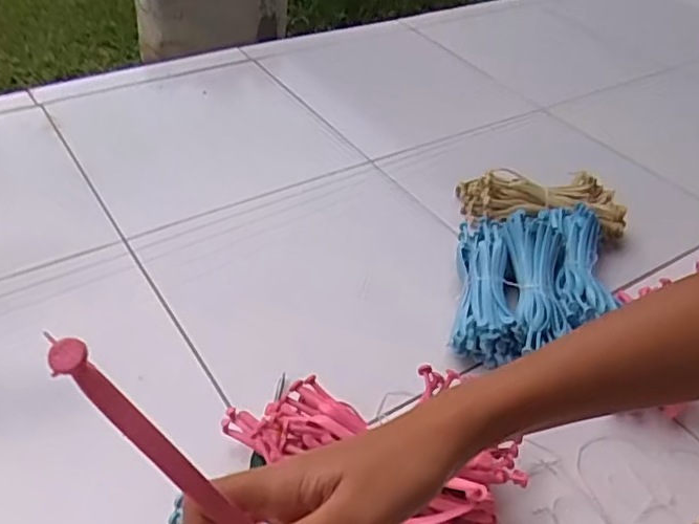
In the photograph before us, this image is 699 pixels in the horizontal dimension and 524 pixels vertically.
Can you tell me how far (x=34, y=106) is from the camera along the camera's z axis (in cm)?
100.8

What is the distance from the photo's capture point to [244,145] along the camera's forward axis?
119.8cm

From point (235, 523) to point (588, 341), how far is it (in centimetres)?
17.8

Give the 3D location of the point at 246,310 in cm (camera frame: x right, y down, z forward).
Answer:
(-16.0, 7.6, 100.4)

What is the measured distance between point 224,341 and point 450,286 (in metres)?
0.36

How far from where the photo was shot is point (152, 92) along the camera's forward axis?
1.10 meters

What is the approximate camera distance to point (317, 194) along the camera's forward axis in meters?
0.95

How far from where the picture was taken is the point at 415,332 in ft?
3.44

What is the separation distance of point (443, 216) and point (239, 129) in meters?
0.45

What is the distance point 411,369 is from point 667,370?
76.9cm

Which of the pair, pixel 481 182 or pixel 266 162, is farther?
pixel 266 162

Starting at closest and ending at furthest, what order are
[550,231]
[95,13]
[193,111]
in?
[550,231] → [193,111] → [95,13]

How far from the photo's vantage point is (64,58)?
165.5 centimetres

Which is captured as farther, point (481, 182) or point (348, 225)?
point (348, 225)

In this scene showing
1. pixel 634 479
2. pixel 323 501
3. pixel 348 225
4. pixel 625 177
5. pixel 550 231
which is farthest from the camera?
pixel 625 177

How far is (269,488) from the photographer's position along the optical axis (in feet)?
0.87

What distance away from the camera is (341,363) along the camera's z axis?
1.06m

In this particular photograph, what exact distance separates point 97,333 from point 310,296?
32.1 centimetres

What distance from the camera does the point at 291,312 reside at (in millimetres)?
1026

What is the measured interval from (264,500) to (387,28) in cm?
120.8

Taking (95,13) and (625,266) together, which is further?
(95,13)

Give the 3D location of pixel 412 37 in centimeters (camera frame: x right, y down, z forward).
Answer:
(12.8, -45.8, 131.5)

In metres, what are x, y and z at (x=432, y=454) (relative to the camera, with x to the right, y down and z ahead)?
(0.036, 0.083, 0.277)
